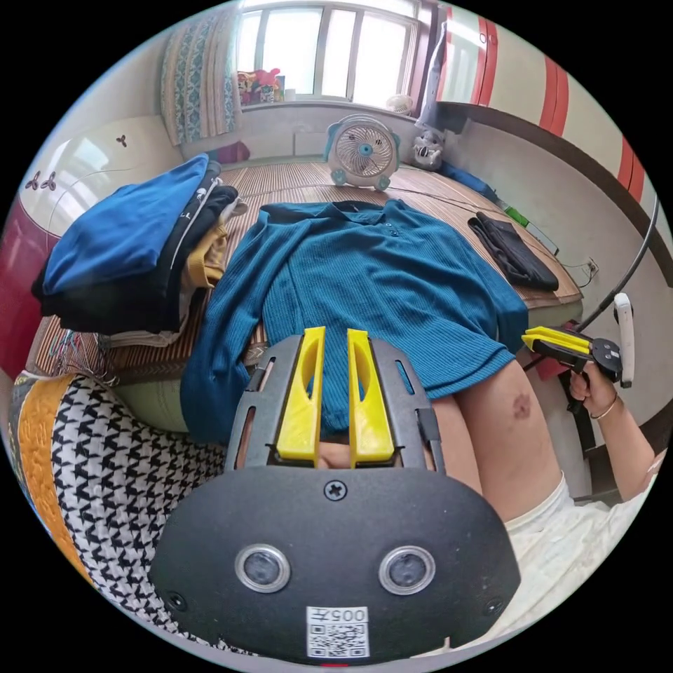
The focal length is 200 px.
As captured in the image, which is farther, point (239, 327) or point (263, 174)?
point (263, 174)

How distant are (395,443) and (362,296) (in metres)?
0.304

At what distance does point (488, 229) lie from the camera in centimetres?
52.1

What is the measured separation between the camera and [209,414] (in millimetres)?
246

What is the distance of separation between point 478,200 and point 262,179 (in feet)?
4.429

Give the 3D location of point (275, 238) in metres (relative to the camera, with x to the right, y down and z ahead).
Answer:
(-0.131, -0.212, 0.366)

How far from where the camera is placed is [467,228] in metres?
0.586

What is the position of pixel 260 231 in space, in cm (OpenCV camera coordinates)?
(-17.5, -24.4, 38.5)

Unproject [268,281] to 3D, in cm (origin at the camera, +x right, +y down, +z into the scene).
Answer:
(-12.0, -10.1, 31.7)

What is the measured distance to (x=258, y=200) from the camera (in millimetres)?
570

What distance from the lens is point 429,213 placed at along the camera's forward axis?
60.6 cm

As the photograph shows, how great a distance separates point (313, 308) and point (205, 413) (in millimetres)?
239

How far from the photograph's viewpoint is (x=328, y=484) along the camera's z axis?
1.88 inches

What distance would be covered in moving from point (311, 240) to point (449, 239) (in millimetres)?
338

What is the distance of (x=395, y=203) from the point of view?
0.500 m

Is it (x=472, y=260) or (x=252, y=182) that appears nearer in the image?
(x=472, y=260)

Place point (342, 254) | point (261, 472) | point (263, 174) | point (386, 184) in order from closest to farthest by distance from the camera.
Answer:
point (261, 472), point (342, 254), point (386, 184), point (263, 174)

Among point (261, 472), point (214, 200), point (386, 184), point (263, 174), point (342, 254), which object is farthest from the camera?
point (263, 174)

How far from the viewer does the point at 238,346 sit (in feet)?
0.865

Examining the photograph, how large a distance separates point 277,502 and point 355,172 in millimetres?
926

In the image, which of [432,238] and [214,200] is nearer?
[214,200]

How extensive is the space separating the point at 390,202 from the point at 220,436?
2.324ft

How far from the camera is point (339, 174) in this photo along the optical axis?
62.2 cm
